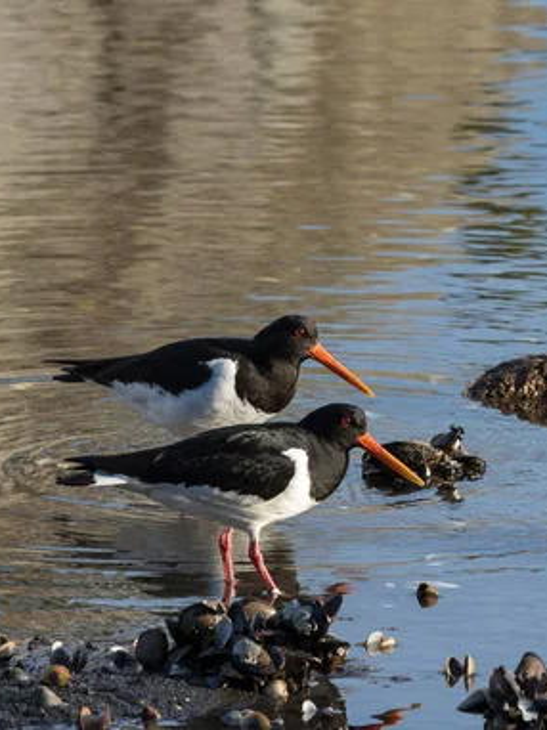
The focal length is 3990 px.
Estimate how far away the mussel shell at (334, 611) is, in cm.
1692.2
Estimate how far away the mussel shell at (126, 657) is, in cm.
1634.4
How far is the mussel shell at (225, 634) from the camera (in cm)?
1626.6
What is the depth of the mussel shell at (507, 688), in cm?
1556.2
